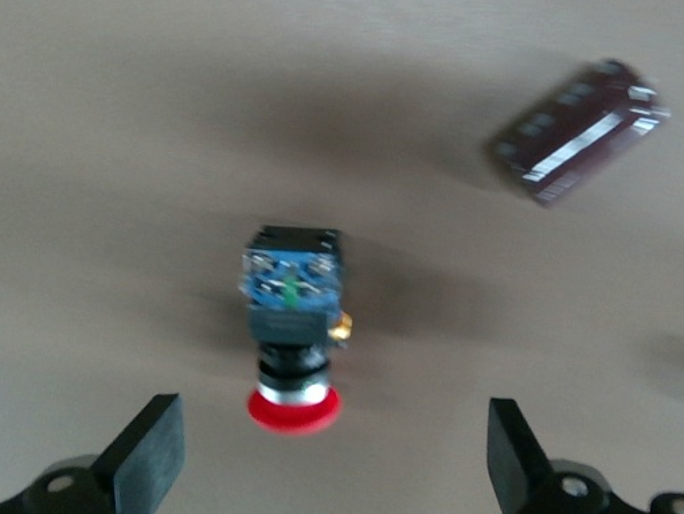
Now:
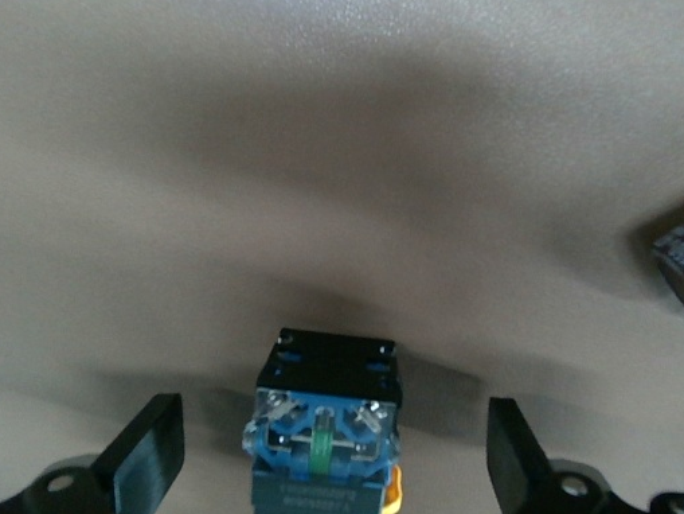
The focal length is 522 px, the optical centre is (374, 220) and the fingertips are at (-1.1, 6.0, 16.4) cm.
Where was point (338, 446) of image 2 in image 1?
[301, 287]
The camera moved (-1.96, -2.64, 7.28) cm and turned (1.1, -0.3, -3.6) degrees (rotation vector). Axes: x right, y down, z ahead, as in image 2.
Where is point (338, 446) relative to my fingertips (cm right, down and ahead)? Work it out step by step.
In image 1: (301, 287)
Lens distortion: small
With the camera's turn undone = (301, 287) rotated by (-1.1, 0.3, 3.6) degrees = (299, 293)
Shift in y = 293 - 446 = -153 px
Pixels from centre = 293 - 220 = 73 px
Depth = (focal length * move down - pixels from centre * move ahead) / shift = (522 * (-2.64) - 73 * 7.28) / (-153) = (-1378.08 - 531.44) / (-153) = -1909.52 / (-153) = 12.5 cm
Right of the camera = (x - centre x) * depth / focal length = (338 - 374) * 12.5 / 522 = -0.9 cm
Down from the camera = (y - centre y) * depth / focal length = (446 - 220) * 12.5 / 522 = 5.4 cm
Offset = (right, down, depth) - fingertips = (-0.9, 5.4, 12.5) - (-1.1, 6.0, 16.4) = (0.2, -0.6, -3.9) cm
Between the fingers? maybe
